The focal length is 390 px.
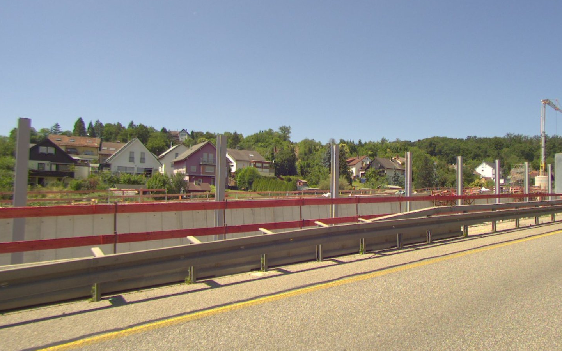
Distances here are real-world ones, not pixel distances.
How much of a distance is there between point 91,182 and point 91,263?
1578 inches

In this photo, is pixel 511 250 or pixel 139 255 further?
pixel 139 255

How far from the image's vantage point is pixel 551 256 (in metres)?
7.81

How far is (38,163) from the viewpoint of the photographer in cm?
7128

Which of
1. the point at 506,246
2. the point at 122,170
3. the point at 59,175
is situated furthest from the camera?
the point at 122,170

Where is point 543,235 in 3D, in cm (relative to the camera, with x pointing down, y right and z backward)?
(169, 761, -1089)

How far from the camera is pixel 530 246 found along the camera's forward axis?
9.04 m

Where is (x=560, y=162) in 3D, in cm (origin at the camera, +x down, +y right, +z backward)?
(-63, 1438, -1939)

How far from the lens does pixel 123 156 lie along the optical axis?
261ft

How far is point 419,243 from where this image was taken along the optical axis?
957 cm

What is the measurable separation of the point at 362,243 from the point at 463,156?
50.5 ft

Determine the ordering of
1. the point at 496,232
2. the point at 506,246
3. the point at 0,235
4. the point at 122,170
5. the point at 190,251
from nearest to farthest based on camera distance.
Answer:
the point at 506,246, the point at 496,232, the point at 0,235, the point at 190,251, the point at 122,170

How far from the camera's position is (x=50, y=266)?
27.0m

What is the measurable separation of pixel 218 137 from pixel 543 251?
8997 mm

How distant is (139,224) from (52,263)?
6.34 m

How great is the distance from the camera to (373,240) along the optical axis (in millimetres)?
8821

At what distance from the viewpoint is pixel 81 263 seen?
28227mm

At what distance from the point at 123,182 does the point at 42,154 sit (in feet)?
58.0

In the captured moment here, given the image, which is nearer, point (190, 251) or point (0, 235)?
point (0, 235)

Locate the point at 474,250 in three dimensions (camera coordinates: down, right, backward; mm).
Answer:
(1628, 4349, -8517)

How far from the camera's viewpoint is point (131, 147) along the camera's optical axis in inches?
3161

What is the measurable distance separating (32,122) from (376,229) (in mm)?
7907

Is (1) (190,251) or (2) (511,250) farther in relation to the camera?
(1) (190,251)
